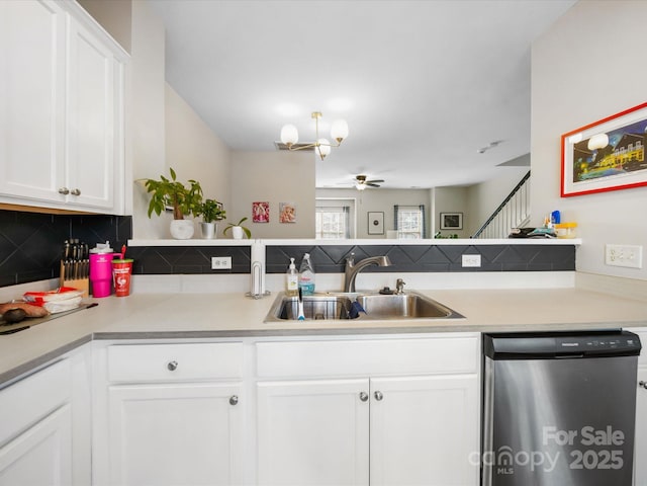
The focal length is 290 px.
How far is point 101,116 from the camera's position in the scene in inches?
54.0

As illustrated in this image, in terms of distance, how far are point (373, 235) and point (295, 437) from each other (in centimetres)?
748

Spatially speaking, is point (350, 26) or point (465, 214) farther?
point (465, 214)

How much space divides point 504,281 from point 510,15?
1.65 meters

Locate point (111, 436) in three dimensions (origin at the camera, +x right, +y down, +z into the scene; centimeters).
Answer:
(-73, 66, 98)

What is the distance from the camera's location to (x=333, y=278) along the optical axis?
1.67 meters

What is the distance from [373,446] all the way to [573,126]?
2046mm

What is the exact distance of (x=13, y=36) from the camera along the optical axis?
0.98 metres

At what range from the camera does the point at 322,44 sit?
2.03 metres

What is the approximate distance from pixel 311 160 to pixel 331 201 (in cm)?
369

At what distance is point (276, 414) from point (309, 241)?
0.90 metres

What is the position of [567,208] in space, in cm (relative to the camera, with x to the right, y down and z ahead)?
(152, -22, 178)

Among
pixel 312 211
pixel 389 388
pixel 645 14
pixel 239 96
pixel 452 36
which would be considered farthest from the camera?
pixel 312 211

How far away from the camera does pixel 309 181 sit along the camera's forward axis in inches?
180

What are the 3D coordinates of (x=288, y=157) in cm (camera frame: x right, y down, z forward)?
(-56, -137, 459)

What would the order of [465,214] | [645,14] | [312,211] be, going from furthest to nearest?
[465,214] > [312,211] > [645,14]

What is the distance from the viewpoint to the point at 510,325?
3.44 feet

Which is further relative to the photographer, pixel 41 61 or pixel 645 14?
pixel 645 14

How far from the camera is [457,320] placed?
1.09 metres

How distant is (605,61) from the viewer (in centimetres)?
151

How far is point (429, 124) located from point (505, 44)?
150 centimetres

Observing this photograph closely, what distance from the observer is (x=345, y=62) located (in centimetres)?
225
